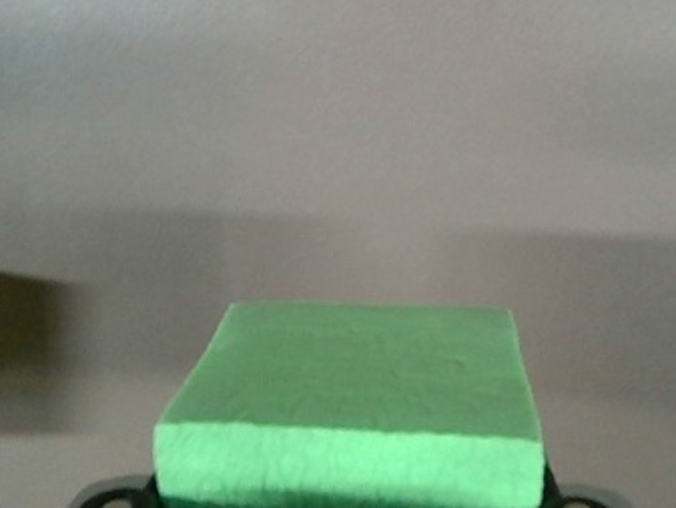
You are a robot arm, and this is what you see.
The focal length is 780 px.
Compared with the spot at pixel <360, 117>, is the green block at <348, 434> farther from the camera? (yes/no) No
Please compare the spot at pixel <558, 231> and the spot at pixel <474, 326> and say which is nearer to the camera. The spot at pixel <474, 326>
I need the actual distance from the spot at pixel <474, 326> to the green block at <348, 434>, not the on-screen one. Approx. 5.2 cm
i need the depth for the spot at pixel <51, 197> Approx. 31.3 cm
